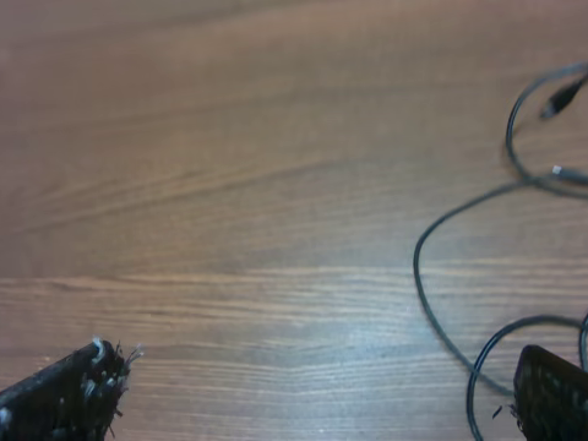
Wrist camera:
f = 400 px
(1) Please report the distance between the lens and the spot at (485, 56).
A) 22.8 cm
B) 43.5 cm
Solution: B)
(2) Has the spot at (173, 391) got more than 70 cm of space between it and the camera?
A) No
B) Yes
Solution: A)
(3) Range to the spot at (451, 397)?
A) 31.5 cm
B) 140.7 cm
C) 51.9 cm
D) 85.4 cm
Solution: A)
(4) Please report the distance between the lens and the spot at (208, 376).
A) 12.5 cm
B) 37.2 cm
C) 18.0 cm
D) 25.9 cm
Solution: B)
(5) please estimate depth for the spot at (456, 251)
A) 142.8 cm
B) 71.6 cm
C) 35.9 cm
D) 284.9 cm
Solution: C)
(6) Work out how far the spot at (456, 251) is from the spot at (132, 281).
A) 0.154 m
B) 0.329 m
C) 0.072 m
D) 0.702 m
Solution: B)
